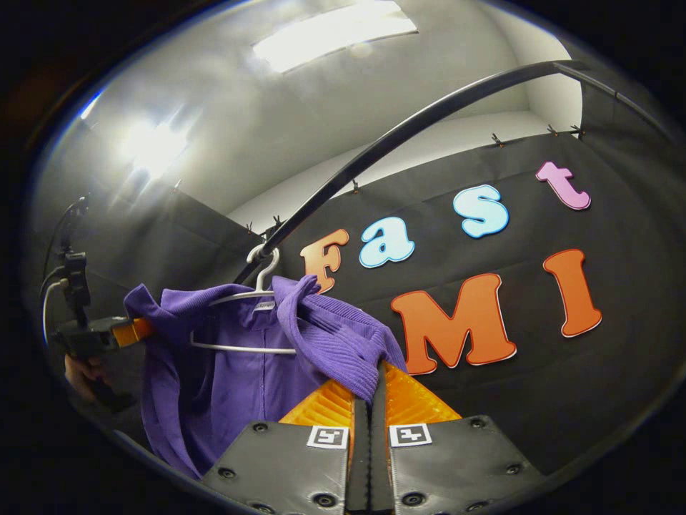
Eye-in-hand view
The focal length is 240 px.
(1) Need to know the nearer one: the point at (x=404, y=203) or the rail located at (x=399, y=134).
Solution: rail located at (x=399, y=134)
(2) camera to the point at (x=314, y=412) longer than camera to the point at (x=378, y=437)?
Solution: Yes.
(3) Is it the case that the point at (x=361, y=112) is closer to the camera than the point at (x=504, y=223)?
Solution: No.
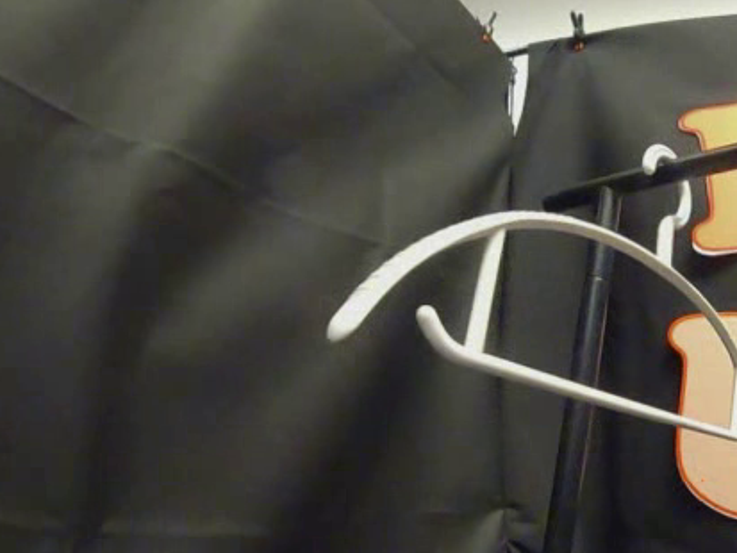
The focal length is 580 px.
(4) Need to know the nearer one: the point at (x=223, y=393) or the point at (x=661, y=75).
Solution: point at (x=223, y=393)
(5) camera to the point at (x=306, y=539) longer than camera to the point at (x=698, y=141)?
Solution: No.
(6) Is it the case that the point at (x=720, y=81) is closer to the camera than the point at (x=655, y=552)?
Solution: No.
